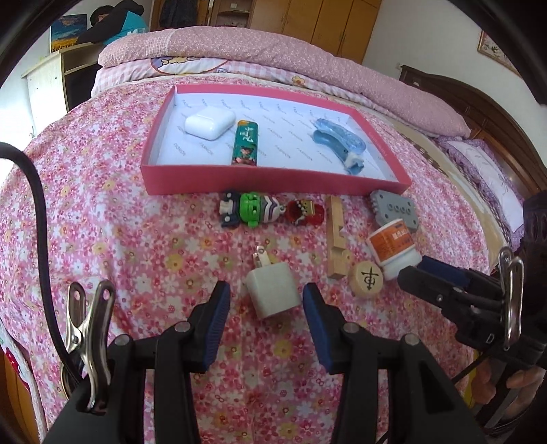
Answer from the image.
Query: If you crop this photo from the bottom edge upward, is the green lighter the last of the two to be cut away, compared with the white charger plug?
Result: Yes
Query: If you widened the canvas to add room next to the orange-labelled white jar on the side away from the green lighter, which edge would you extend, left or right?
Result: Right
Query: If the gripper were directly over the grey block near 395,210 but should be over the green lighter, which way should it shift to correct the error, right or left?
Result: Left
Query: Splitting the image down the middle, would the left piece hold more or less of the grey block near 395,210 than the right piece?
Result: Less
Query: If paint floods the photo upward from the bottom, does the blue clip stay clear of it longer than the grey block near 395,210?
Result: Yes
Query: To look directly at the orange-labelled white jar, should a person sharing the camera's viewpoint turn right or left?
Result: Right
